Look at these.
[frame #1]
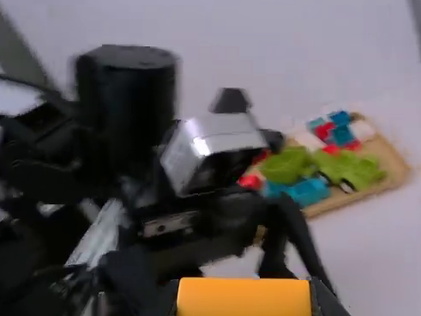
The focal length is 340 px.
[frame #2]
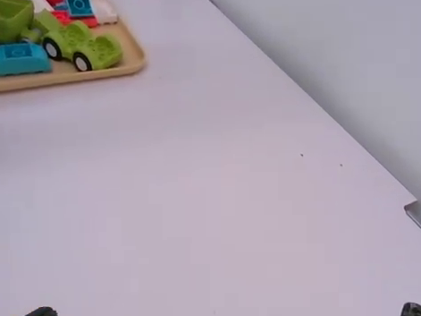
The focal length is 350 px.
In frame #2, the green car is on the left.
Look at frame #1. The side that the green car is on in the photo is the right.
